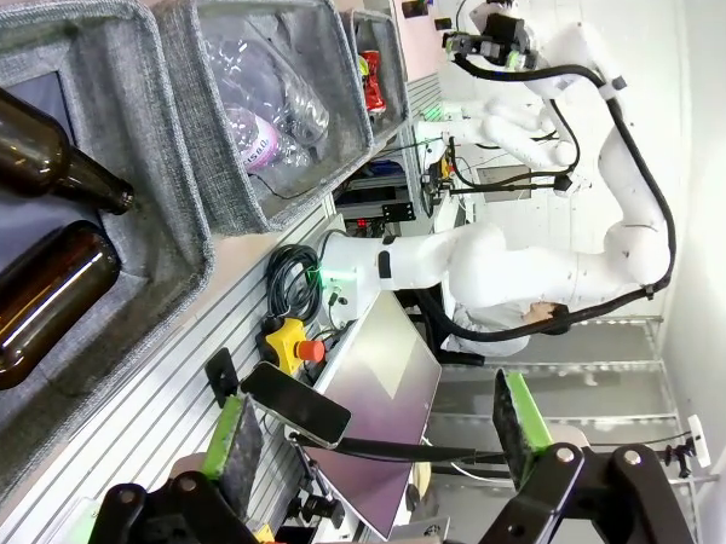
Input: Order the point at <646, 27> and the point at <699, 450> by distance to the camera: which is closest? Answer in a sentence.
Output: Comparing the point at <646, 27> with the point at <699, 450>, the nearer to the camera is the point at <699, 450>.
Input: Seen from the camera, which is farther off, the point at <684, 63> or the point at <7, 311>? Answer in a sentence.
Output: Of the two, the point at <684, 63> and the point at <7, 311>, the farther is the point at <684, 63>.
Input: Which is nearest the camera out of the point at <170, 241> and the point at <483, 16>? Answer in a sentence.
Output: In the depth comparison of the point at <170, 241> and the point at <483, 16>, the closer one is the point at <170, 241>.
